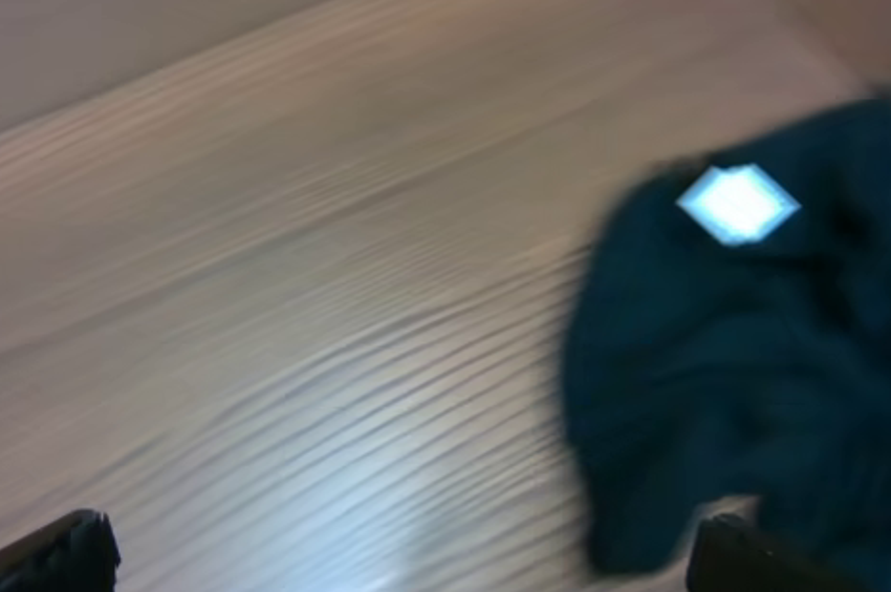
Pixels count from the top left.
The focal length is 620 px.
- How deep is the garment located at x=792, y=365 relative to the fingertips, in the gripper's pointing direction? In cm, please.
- 23.2 cm.
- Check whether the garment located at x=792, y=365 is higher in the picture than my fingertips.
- Yes.
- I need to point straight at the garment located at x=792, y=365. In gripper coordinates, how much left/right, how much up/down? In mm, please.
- 217 mm right / 96 mm down.
